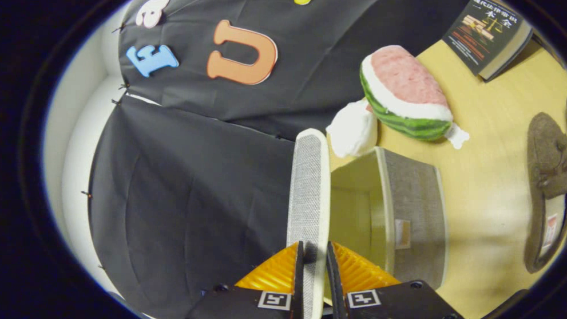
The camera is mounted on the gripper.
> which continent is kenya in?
kenya is in africa.
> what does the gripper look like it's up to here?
it seems to be handling the lid of a fabric box, either putting it on or taking it off.
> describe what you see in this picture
a gripper with orange fingers holds a flat grey fabric-covered piece beside an open box on a light wooden table, with a plush watermelon, a book and a brown shoe or slipper nearby and colourful letters on black cloth behind.
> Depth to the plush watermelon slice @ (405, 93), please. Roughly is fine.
0.25m
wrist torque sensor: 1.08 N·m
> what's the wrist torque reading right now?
1.08 N·m
